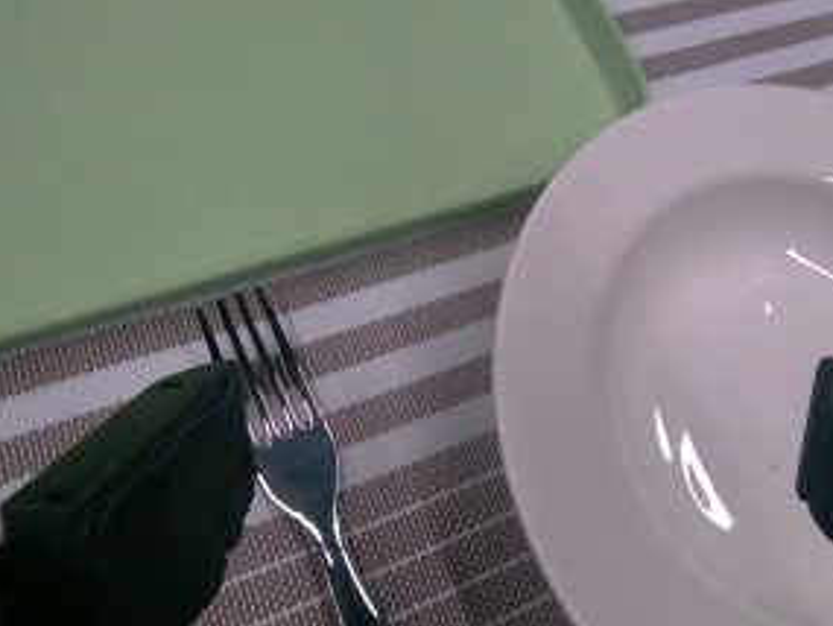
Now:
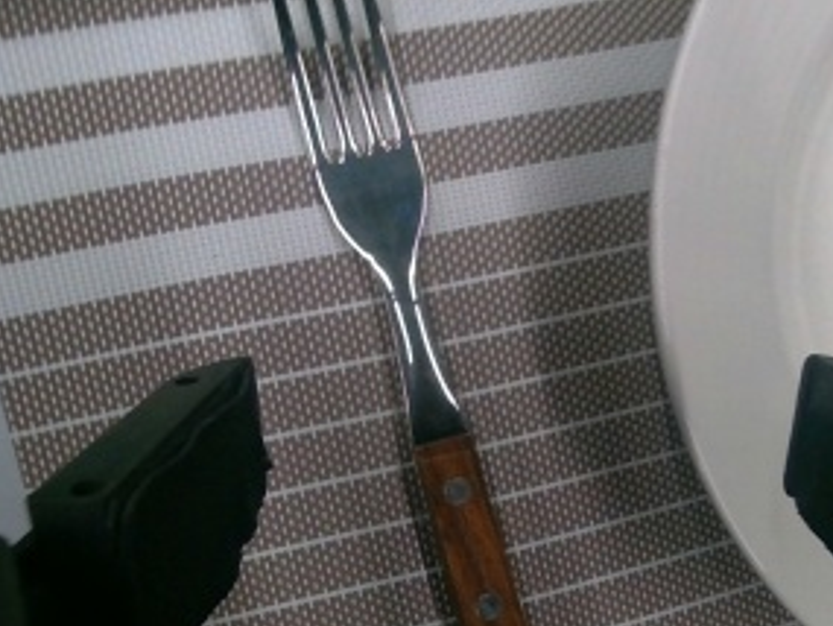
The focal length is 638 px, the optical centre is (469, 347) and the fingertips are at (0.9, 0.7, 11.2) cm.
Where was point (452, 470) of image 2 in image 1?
out of view
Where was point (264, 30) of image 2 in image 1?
[200, 360]
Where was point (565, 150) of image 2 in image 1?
[440, 405]
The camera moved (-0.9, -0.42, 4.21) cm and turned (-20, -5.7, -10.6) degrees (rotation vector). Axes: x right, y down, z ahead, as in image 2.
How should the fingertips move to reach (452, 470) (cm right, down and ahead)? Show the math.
Match in image 1: out of view, so can't triangulate
Estimated depth: about 13.9 cm
Right of the camera = (x - centre x) * depth / focal length = (452 - 469) * 13.9 / 638 = -0.4 cm
Down from the camera = (y - centre y) * depth / focal length = (470 - 347) * 13.9 / 638 = 2.7 cm
Offset = (right, down, depth) - fingertips = (-0.4, 2.7, 13.9) - (0.9, 0.7, 11.2) = (-1.3, 2.0, 2.7) cm
Between the fingers? no
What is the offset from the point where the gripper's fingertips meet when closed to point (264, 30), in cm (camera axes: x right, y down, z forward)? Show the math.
Match in image 1: (200, 360)
Lens distortion: small
With the camera's turn undone = (200, 360) rotated by (20, 5.7, 10.6) degrees = (280, 87)
Shift in y = 87 - 30 = 57 px
Pixels from centre = 87 - 347 = -260 px
Depth = (focal length * move down - pixels from centre * move ahead) / shift = (638 * (-0.42) - (-260) * 4.21) / 57 = (-267.96 - (-1094.6)) / 57 = 826.64 / 57 = 14.5 cm
Right of the camera = (x - centre x) * depth / focal length = (264 - 469) * 14.5 / 638 = -4.7 cm
Down from the camera = (y - centre y) * depth / focal length = (30 - 347) * 14.5 / 638 = -7.2 cm
Offset = (right, down, depth) - fingertips = (-4.7, -7.2, 14.5) - (0.9, 0.7, 11.2) = (-5.6, -7.9, 3.3) cm
Between the fingers? no
